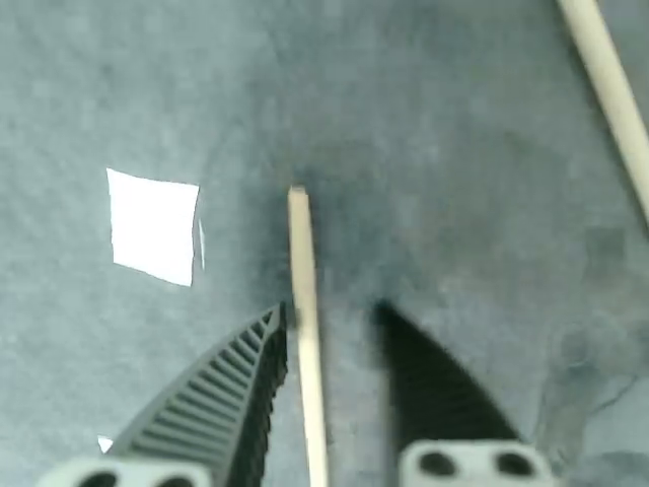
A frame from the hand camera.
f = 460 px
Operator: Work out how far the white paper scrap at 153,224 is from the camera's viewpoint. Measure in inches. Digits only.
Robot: 4.1
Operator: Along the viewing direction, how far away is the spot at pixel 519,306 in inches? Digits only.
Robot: 4.6
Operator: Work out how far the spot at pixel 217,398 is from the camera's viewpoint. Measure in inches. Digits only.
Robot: 3.6
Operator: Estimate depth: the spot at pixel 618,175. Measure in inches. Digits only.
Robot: 4.0
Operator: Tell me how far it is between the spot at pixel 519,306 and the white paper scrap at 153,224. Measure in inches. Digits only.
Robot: 3.6
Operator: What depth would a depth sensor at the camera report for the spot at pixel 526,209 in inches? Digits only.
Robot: 4.1
